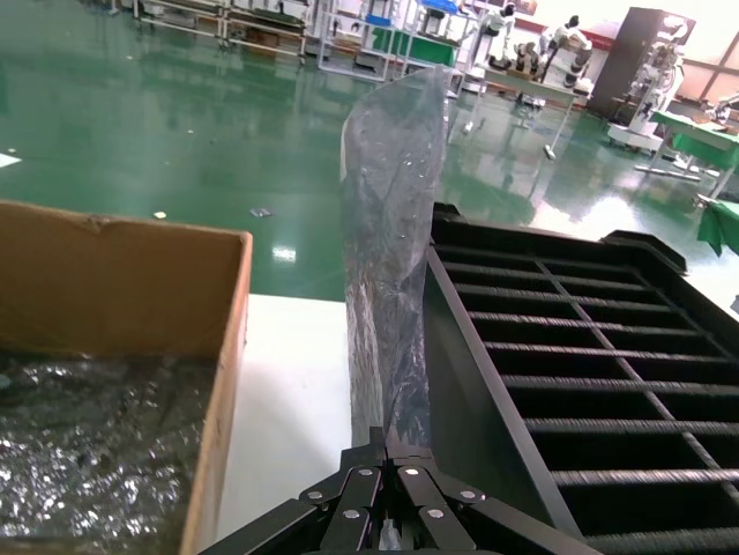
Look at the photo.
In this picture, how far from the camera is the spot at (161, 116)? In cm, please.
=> 321.8 cm
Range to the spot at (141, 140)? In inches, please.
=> 109.7 in
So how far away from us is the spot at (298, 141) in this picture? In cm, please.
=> 341.7 cm
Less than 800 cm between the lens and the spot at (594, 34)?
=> yes
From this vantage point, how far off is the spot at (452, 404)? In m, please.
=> 0.329 m
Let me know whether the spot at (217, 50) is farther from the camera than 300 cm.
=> yes
